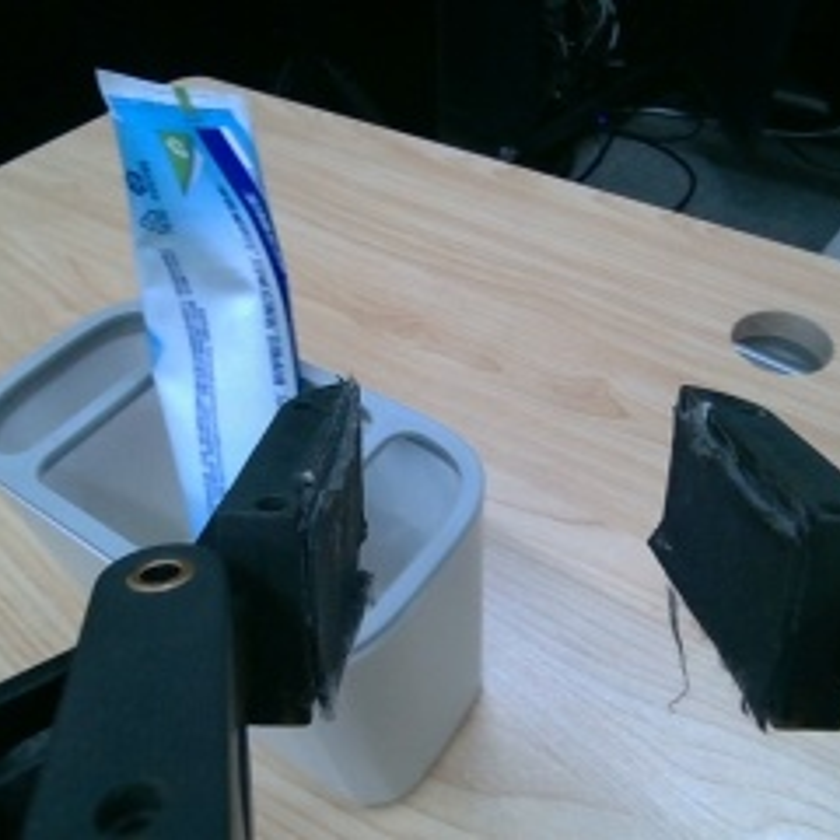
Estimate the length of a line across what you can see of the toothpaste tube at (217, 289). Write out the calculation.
Real span ≈ 4.2 cm
Opposite edges: (140, 303), (284, 277)
Apparent span = sqrt((284 - 140)^2 + (303 - 277)^2) = 146 px
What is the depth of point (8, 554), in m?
0.323
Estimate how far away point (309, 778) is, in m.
0.253
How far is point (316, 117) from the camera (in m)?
0.584
